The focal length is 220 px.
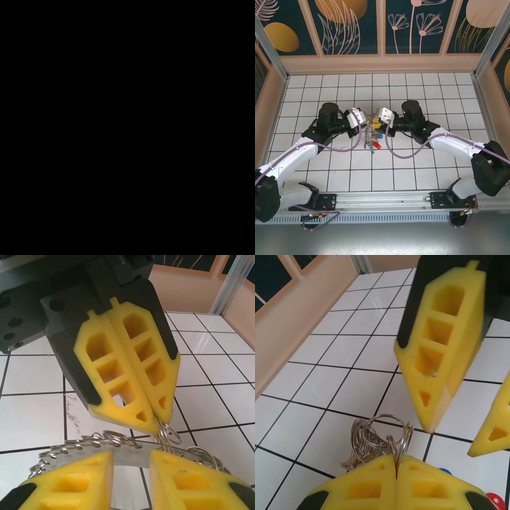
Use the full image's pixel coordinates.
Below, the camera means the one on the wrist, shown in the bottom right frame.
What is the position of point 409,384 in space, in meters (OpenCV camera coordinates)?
(0.011, 0.001, 0.090)

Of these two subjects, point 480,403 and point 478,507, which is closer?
point 478,507

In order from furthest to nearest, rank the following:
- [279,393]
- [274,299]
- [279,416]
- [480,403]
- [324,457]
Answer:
[274,299] → [279,393] → [279,416] → [324,457] → [480,403]

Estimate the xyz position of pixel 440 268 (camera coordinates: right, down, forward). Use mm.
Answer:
(22, -43, 82)

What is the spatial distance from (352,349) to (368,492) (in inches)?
17.37

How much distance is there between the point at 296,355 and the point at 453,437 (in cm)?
43.1

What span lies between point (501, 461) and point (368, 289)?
0.571 meters

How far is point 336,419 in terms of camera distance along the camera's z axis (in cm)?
38.4

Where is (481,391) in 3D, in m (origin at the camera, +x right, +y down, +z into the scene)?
(0.146, 0.013, 0.320)

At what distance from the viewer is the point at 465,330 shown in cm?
8.0

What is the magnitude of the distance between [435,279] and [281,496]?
36.1 cm

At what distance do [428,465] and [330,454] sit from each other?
0.954ft

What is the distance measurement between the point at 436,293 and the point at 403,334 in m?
0.020

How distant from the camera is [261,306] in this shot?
53.2 centimetres

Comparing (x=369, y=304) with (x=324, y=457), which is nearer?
(x=324, y=457)

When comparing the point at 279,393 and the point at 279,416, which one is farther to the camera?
the point at 279,393

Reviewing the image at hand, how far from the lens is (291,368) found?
53.2cm

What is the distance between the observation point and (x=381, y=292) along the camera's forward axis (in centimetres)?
61.8

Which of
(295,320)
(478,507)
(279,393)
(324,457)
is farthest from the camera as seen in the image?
(295,320)

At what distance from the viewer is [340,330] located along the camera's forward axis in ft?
1.859

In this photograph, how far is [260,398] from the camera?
1.625 ft

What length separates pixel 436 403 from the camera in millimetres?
85

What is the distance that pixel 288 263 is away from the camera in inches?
22.68
